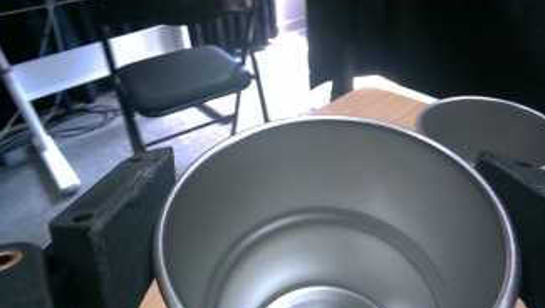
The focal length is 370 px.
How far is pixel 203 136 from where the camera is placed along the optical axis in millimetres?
1684

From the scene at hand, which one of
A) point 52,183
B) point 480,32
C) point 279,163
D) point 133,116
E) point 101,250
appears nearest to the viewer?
point 101,250

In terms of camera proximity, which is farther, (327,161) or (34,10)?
(34,10)

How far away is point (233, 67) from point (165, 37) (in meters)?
0.822

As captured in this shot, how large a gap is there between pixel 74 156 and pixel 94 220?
71.27 inches

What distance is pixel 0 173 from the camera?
63.27 inches

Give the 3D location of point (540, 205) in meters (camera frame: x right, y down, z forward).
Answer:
(0.055, 0.011, 0.072)

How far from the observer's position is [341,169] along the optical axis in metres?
0.108

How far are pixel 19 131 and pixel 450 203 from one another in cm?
211.4

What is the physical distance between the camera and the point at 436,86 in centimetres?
143.0

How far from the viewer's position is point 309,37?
1.611 metres

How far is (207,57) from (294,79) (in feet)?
3.109

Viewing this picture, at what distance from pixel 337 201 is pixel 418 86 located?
154.3 centimetres

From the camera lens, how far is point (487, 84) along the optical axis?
1252mm

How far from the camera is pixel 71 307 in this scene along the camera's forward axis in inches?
2.70

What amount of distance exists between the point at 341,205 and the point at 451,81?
1449 mm

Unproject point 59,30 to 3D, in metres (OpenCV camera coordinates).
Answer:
(-0.999, -0.579, 1.753)

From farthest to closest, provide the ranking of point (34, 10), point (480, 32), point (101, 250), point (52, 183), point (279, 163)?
point (34, 10) → point (52, 183) → point (480, 32) → point (279, 163) → point (101, 250)

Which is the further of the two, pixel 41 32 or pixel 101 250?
pixel 41 32

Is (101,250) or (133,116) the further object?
(133,116)

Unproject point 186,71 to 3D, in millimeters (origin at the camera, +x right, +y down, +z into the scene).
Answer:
(-273, -266, 1183)

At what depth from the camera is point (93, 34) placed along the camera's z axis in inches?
74.46

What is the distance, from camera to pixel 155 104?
1.045 meters
